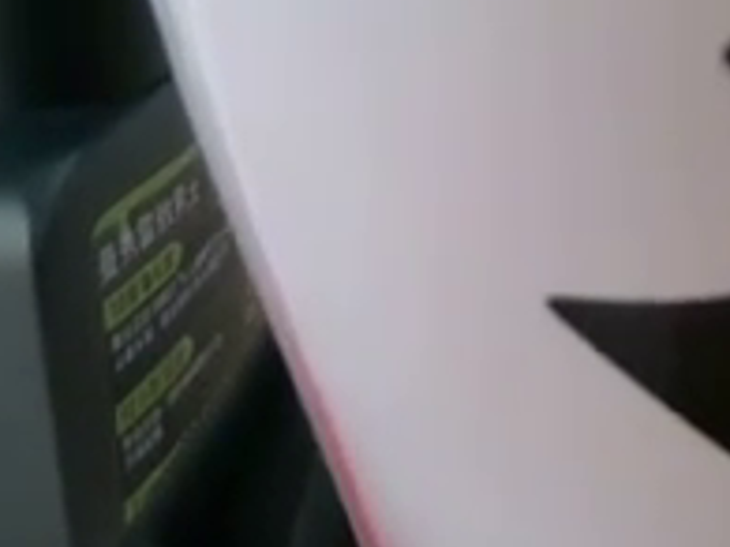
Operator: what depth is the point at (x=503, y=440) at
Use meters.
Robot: Around 0.063 meters.
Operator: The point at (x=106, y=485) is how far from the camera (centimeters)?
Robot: Around 14.7 centimeters.
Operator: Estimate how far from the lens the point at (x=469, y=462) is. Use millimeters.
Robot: Around 65 millimeters.
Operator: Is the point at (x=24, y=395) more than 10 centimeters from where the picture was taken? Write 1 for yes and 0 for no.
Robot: 1
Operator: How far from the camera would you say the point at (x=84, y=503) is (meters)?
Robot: Around 0.146 meters.
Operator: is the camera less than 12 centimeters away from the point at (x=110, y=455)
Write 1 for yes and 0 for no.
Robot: 0
